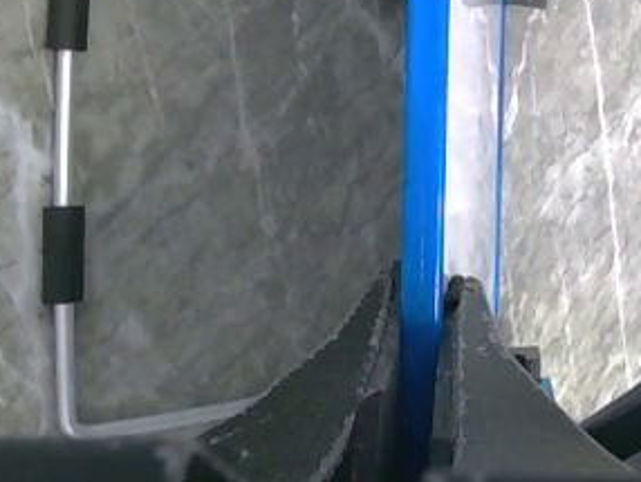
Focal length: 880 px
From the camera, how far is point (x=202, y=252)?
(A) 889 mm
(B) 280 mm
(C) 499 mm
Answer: (B) 280 mm
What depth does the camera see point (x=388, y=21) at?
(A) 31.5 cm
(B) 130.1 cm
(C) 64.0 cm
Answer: (A) 31.5 cm
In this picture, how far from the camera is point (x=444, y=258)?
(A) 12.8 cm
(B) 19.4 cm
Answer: (A) 12.8 cm
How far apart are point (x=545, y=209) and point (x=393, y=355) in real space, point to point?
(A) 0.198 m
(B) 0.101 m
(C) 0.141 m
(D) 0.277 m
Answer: (D) 0.277 m
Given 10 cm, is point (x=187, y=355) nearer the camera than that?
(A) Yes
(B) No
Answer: (B) No
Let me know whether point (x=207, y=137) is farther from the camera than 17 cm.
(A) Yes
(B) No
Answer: (A) Yes
